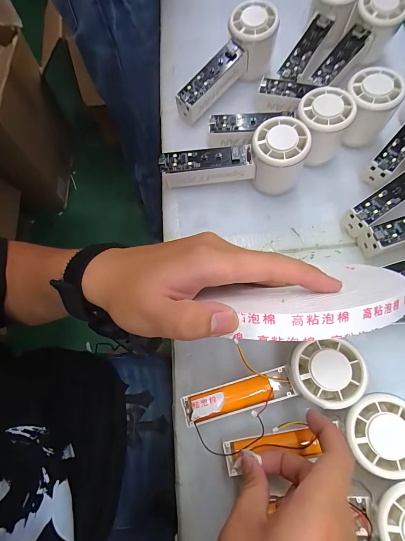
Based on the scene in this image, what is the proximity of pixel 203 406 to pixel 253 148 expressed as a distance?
10.03 inches

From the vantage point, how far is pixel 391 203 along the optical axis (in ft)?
1.009

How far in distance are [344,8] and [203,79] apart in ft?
0.672

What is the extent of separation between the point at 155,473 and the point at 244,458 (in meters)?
0.241

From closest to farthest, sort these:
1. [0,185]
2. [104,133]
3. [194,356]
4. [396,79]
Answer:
[194,356], [396,79], [0,185], [104,133]

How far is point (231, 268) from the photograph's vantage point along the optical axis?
0.554ft

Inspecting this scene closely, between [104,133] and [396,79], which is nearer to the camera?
[396,79]

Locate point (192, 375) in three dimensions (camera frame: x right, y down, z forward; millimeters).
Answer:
(-10, 106, 285)

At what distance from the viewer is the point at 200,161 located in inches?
12.63

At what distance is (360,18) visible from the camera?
1.241 ft

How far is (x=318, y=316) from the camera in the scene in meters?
0.146

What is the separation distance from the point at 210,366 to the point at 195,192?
19.9 centimetres

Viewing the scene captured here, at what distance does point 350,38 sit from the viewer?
0.377 meters

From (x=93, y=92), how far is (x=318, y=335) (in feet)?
3.712

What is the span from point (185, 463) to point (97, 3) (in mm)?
638

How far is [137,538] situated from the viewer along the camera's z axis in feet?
1.219

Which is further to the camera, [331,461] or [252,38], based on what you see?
[252,38]

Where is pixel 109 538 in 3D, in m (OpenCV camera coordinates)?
(-0.118, 0.343, 0.350)

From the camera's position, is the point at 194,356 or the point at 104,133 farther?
the point at 104,133

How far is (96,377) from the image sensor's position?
0.415 m

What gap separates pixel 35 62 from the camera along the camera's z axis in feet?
3.103

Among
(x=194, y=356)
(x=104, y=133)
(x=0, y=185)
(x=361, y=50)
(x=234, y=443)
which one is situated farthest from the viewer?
(x=104, y=133)

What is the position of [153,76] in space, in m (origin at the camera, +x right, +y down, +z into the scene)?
(-0.091, -0.352, 0.556)
